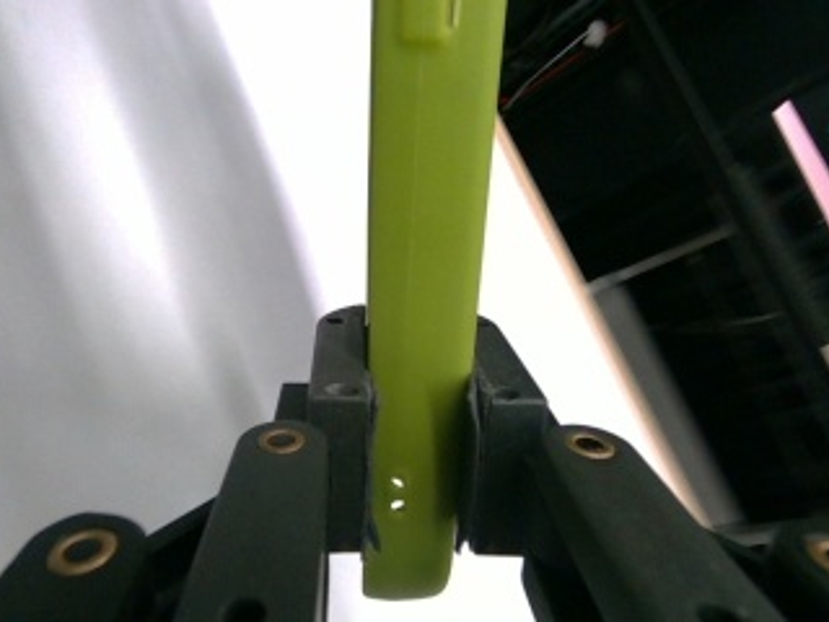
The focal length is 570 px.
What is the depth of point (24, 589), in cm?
5.0
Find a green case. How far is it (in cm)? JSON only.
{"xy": [436, 34], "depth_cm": 6.8}
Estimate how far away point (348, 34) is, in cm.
30.8
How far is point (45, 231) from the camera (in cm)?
14.2
